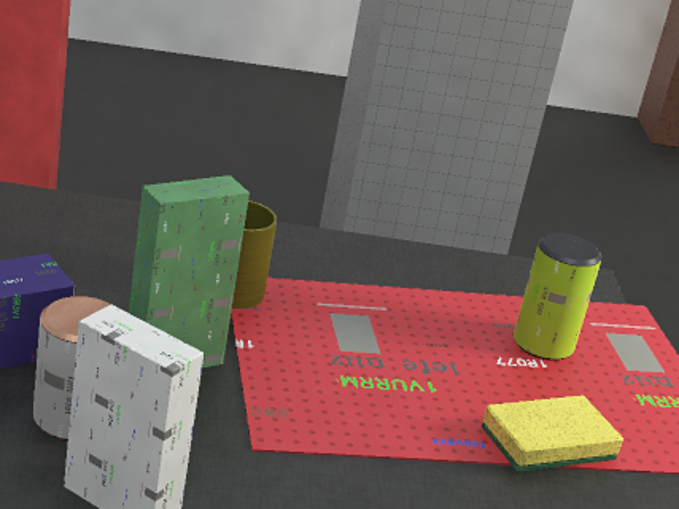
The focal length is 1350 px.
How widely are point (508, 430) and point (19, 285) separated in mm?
474

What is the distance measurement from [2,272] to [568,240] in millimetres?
581

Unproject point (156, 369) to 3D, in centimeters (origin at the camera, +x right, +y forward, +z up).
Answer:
(-13.9, 102.0, -8.8)

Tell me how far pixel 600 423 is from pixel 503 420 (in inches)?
3.85

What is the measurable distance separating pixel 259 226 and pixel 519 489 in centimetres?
40.6

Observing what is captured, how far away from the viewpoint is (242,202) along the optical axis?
124.6 centimetres

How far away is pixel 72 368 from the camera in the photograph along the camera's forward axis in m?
1.142

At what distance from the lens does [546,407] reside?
131.3cm

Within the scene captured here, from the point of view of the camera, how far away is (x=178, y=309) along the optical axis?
126.6 centimetres

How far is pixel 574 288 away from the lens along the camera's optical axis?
4.594 ft

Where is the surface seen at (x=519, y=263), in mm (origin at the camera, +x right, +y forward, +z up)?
(215, 1638, -11)

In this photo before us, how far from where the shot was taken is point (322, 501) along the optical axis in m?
1.172

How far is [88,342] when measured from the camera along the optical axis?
3.453ft

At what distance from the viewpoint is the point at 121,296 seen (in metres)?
1.413

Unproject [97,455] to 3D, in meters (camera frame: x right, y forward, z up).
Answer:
(-0.197, 1.090, -0.164)

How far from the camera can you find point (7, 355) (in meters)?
1.256
